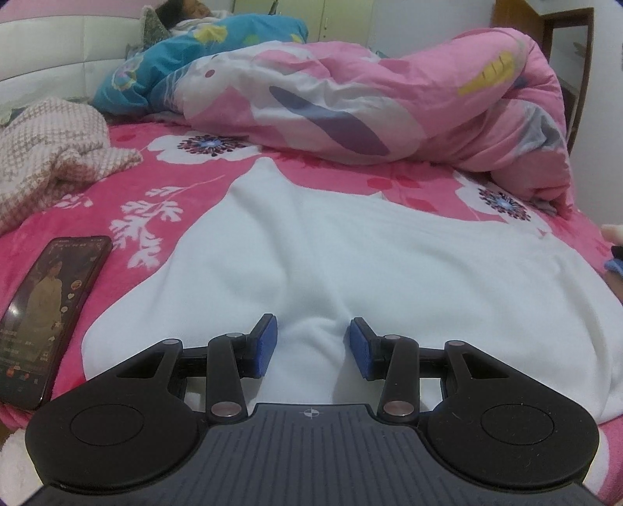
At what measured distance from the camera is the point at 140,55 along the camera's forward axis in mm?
509

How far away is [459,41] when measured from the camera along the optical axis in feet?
1.356

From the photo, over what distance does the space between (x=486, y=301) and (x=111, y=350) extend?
22.8 centimetres

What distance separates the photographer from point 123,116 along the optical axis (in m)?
0.573

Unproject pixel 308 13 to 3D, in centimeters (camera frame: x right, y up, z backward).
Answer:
(-2.4, 166.8, -149.2)

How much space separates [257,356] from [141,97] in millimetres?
742

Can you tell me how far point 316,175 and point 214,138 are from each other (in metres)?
0.239

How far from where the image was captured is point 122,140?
1.549 ft

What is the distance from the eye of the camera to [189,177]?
1.125ft

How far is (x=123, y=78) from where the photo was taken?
50.6cm

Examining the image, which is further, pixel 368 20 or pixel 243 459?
pixel 368 20

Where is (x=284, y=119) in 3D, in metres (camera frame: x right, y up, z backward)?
(-0.046, 0.221, -0.436)

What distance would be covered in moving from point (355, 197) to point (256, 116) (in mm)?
279

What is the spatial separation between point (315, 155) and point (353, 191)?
0.126 meters

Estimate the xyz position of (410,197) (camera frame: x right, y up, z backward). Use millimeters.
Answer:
(148, 87, -413)

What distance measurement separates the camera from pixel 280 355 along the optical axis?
0.431 feet

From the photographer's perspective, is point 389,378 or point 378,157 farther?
point 378,157

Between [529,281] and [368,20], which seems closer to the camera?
[529,281]

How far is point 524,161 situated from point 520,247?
35.1cm

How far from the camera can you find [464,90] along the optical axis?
38.8 centimetres

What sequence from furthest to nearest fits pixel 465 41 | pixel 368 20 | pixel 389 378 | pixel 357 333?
pixel 368 20 > pixel 465 41 > pixel 357 333 > pixel 389 378

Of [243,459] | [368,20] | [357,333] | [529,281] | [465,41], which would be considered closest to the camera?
[243,459]

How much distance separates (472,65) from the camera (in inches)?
14.98
